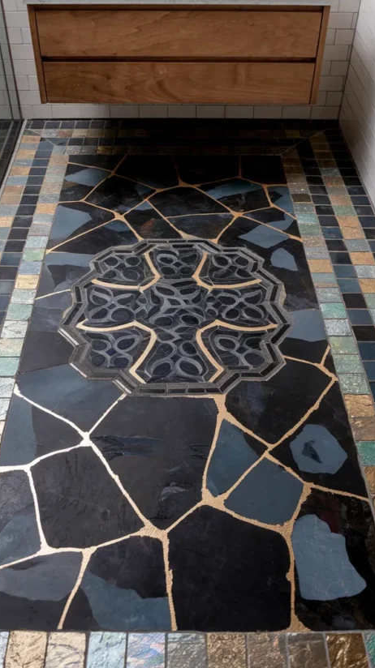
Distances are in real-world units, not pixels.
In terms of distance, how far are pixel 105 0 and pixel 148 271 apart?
45.5 inches

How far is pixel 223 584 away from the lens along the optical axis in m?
1.87

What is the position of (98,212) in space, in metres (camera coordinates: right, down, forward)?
(-0.41, -0.57, 3.27)

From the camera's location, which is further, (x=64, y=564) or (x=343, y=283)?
(x=343, y=283)

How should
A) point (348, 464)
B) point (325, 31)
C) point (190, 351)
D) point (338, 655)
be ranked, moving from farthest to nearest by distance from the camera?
point (325, 31), point (190, 351), point (348, 464), point (338, 655)

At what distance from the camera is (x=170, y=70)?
3119 mm

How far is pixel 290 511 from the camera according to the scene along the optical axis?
203 cm

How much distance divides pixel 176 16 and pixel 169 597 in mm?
2335

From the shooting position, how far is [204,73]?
3.13m

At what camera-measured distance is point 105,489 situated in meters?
2.09

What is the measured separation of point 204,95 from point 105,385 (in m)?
1.53

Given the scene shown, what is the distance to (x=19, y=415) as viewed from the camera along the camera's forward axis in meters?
2.30

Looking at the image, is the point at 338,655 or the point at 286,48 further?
the point at 286,48

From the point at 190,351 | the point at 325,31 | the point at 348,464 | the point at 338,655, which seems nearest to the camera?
the point at 338,655

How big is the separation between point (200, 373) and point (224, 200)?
3.92 feet

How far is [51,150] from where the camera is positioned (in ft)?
12.2

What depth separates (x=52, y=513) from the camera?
2023 millimetres

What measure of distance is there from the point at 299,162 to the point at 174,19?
1031mm

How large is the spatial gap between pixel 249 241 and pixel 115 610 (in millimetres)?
1763

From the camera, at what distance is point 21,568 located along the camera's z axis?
74.7 inches

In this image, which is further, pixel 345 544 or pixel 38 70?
pixel 38 70

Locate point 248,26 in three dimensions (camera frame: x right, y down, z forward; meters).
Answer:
(0.26, -1.33, 3.00)

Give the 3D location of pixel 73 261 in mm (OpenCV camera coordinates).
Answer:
(-482, -307, 2972)
